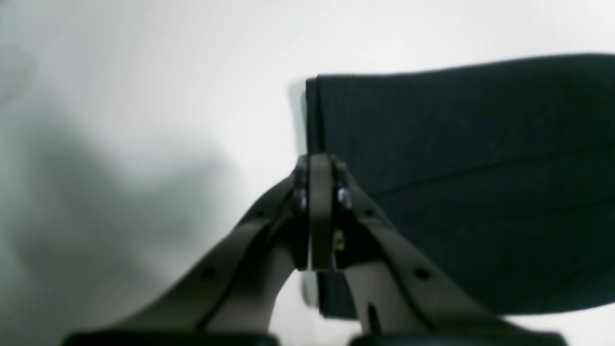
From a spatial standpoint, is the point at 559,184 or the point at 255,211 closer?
the point at 255,211

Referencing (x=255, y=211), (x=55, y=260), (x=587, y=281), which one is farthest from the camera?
(x=55, y=260)

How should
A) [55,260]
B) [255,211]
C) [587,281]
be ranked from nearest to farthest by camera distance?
[255,211]
[587,281]
[55,260]

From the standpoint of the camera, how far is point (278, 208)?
8.8cm

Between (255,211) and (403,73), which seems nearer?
(255,211)

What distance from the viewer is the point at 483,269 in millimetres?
177

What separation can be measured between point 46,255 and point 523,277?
0.370 metres

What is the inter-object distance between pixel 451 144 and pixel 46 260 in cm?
33.9

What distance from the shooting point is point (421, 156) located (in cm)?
19.0

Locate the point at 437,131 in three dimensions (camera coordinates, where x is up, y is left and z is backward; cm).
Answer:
(3.0, -9.4, -19.1)

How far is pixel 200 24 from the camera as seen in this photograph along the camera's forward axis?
0.762 ft

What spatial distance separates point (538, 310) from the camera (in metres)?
0.168

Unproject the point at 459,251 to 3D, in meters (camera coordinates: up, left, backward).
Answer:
(-0.054, -0.104, -0.180)

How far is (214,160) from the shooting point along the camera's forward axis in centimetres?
21.7

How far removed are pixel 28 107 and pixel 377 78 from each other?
315mm

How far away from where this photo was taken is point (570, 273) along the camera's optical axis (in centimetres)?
16.9

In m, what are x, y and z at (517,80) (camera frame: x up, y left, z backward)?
(0.066, -0.150, -0.186)

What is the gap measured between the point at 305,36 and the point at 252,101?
0.220 feet

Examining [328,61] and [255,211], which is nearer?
[255,211]

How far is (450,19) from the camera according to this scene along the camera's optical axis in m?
0.198

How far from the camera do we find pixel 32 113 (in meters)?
0.251

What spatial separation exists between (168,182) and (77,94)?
124mm

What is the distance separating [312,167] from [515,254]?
163mm
